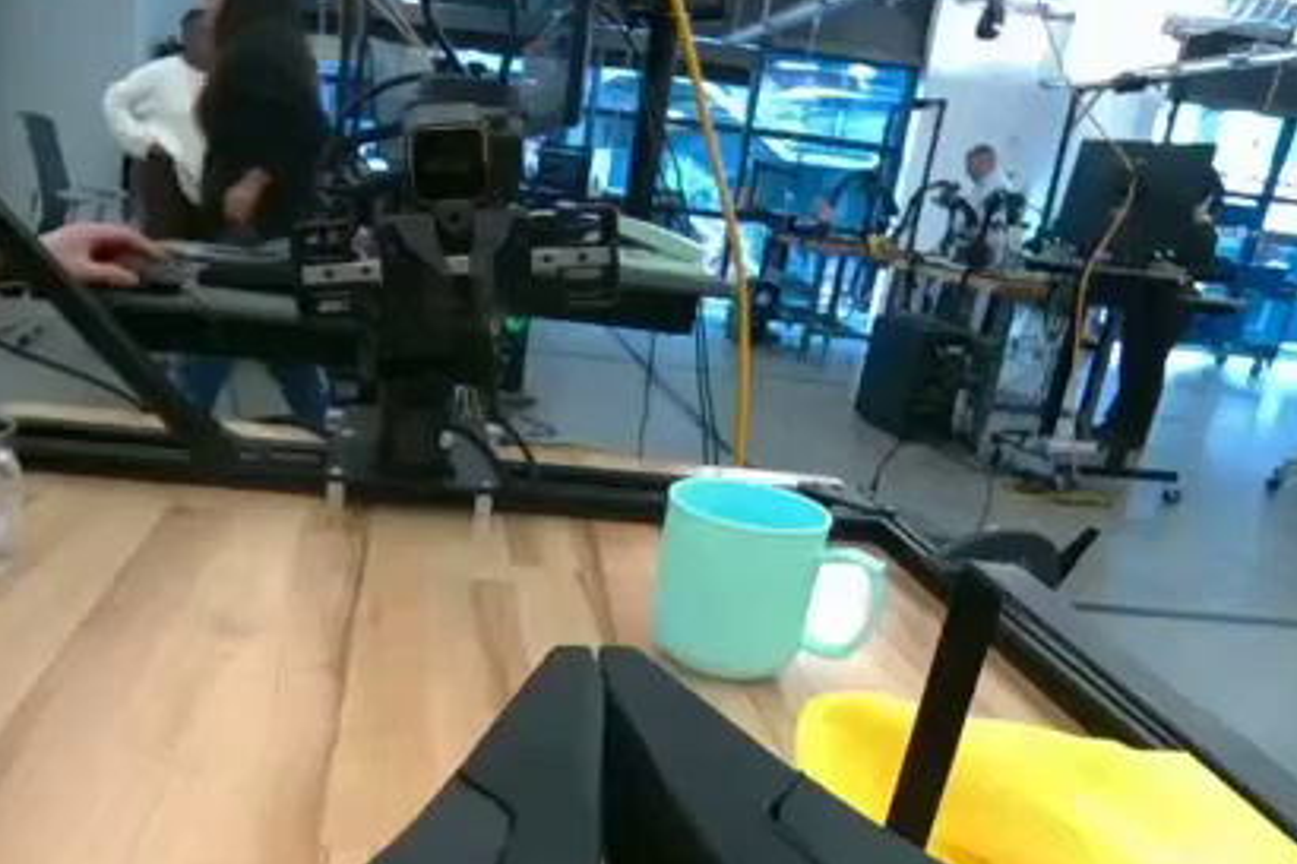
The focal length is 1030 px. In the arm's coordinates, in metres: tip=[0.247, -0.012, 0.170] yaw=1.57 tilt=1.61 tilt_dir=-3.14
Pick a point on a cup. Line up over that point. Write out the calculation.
Cup: at (748, 549)
Going straight down, the gripper lands: below the image
Error right in the image ≈ 0.123 m
Error up in the image ≈ 0.396 m
Image right, in the arm's axes = (cos(yaw), sin(yaw)) = (cos(1.57), sin(1.57)) = (0.001, 1.000)
Image up, in the arm's axes = (-sin(yaw), cos(yaw)) = (-1.000, 0.001)
Move = error right · image right + error up · image up = 0.123 · (0.001, 1.000) + 0.396 · (-1.000, 0.001) = (-0.396, 0.123) m
New position = tip + move = (0.247, -0.012) + (-0.396, 0.123) = (-0.149, 0.111) m
Distance to move = √((-0.396)² + 0.123²) = 0.415 m
Lined up before the move (within 0.02 m)? 0.415 ≥ 0.02, so no
